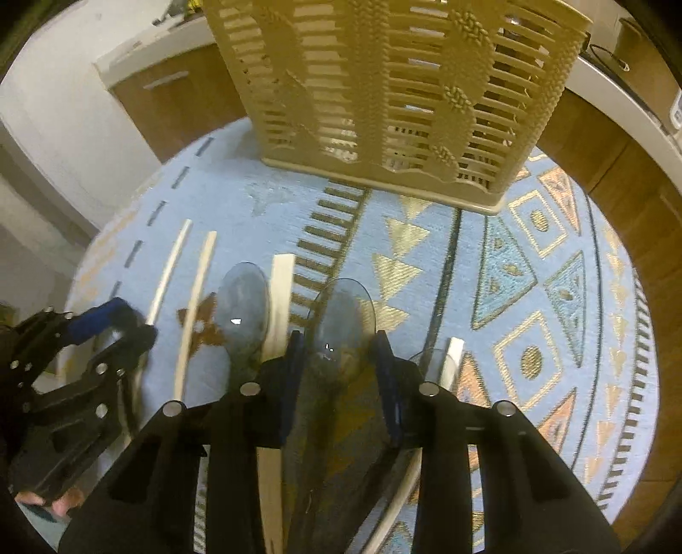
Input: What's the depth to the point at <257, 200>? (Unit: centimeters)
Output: 17.2 centimetres
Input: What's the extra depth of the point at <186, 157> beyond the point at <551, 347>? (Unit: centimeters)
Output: 9.5 centimetres
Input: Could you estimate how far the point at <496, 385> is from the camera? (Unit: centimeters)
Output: 11.2 centimetres
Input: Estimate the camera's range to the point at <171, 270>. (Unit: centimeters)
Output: 15.8 centimetres
